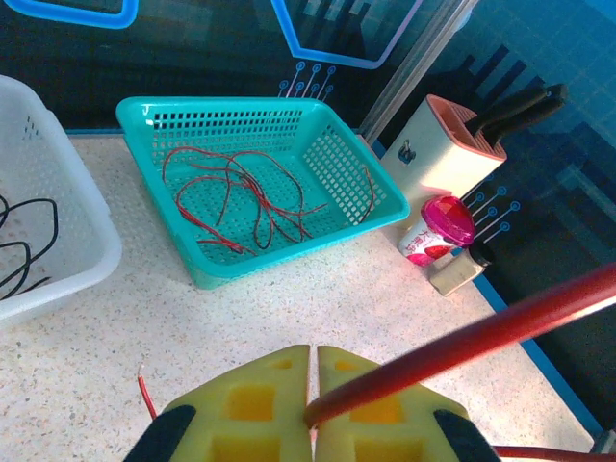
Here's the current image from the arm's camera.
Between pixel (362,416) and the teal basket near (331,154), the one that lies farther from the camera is the teal basket near (331,154).
